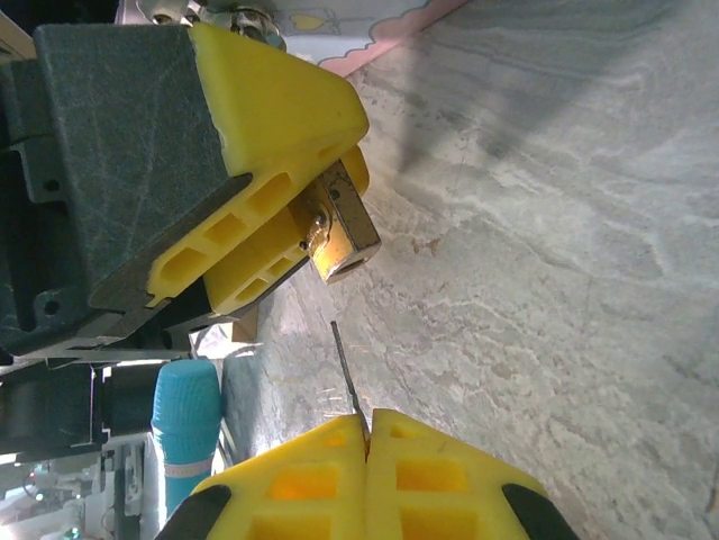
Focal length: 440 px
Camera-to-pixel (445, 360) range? 11.3 centimetres
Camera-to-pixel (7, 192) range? 8.9 centimetres
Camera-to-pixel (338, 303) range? 16.4 centimetres
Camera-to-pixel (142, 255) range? 8.0 centimetres
